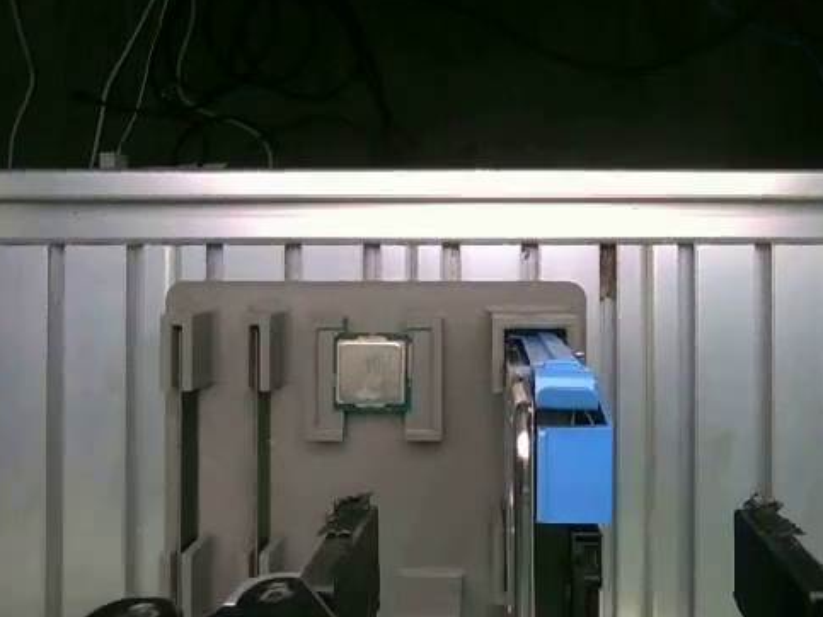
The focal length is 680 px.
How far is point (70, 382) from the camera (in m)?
0.334
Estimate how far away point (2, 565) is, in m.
0.333
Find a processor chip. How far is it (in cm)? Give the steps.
Position in the image: (372, 363)
Opposite edges: (370, 409), (373, 334)
Size in the image = √((373 - 370)² + (409 - 334)²) = 75 px
Actual size ≈ 3.6 cm
Depth = focal length · actual size / size in the image = 680 · 3.6 / 75 = 32.6 cm
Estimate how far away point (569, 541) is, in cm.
18.6
